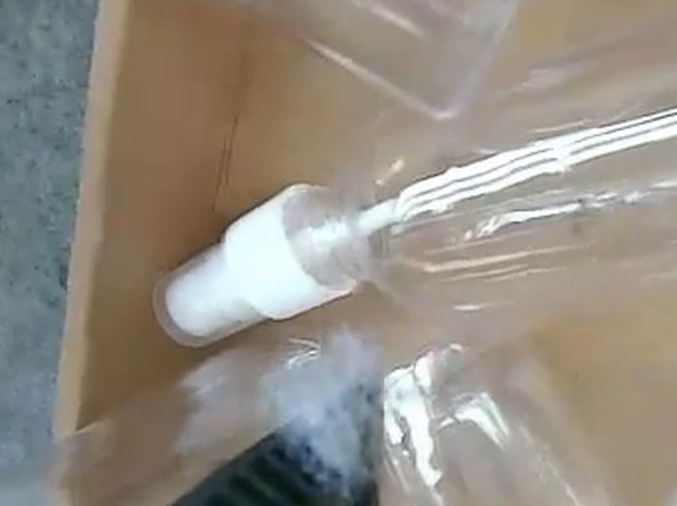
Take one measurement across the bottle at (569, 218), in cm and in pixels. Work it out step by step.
Real span ≈ 4.5 cm
Edges: (539, 66), (587, 303)
Span in pixels = √((587 - 539)² + (303 - 66)²) = 242 px
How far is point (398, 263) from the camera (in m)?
0.177
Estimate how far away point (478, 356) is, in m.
0.181
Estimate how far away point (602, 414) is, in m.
0.177
